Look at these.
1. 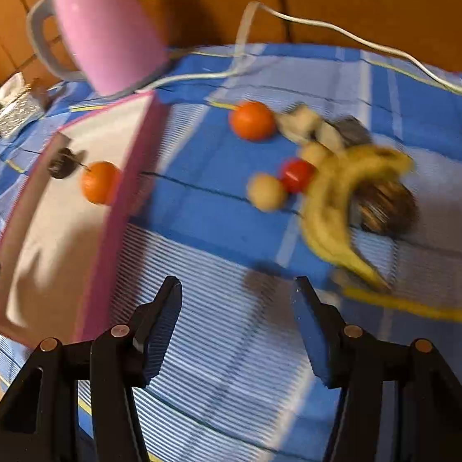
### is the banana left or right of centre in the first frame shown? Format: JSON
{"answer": "right"}

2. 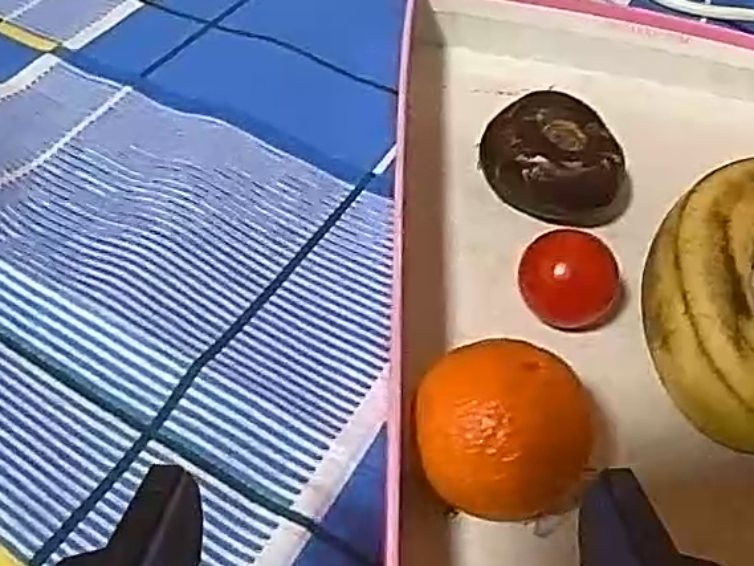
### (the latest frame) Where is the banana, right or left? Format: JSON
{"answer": "right"}

